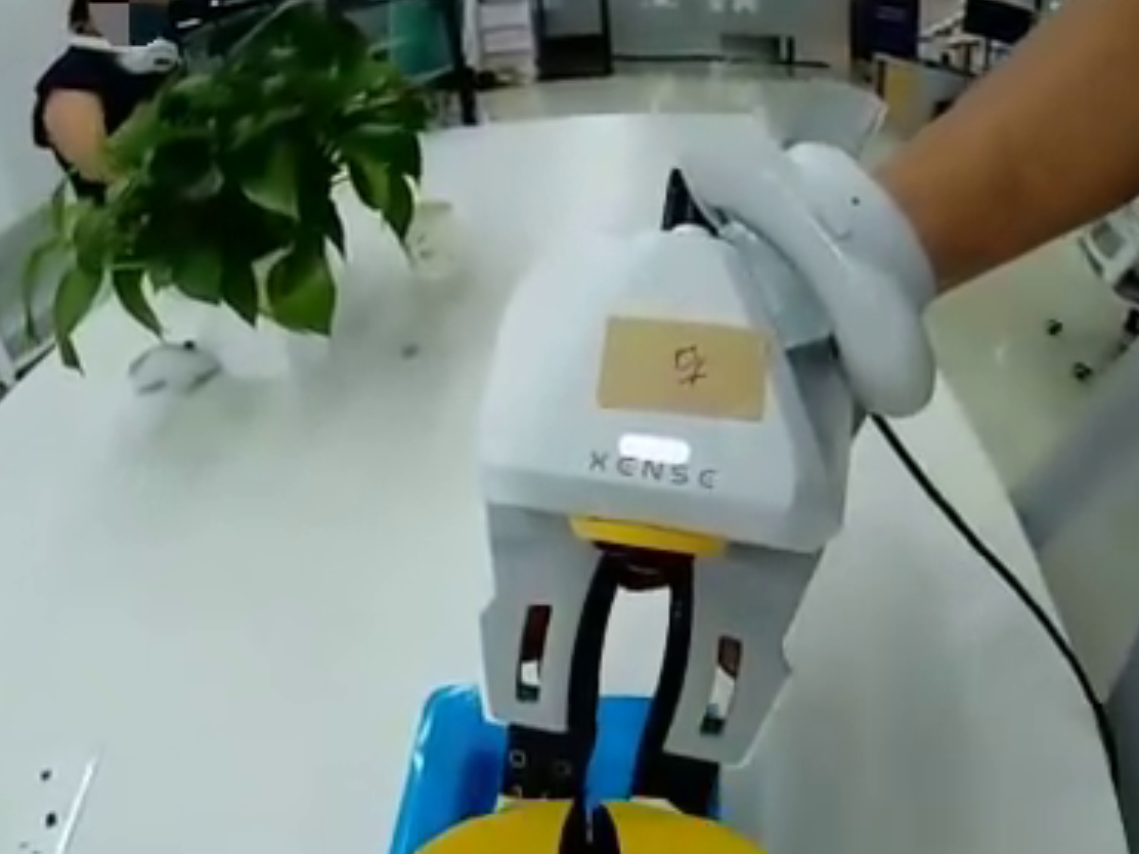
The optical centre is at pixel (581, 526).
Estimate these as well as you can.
Prompt: In cm, what is the displacement from the camera's optical center to the tan sticker? Use the axes x right, y up, z forward.
Response: (1.3, 2.2, 9.8)

Prompt: Write the position of the potted plant relative to the camera as x, y, z, in cm, using the axes x right, y up, z forward.
Response: (-27.4, 21.9, 39.7)

